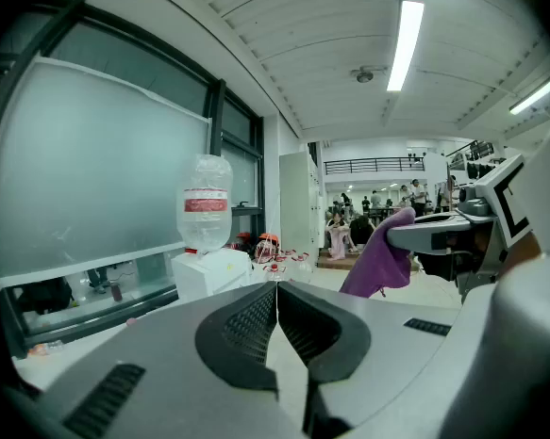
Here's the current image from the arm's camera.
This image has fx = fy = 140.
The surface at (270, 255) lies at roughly 174 centimetres from the camera.
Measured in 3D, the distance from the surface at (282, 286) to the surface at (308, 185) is 180 centimetres.
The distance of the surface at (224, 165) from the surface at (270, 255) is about 135 centimetres.
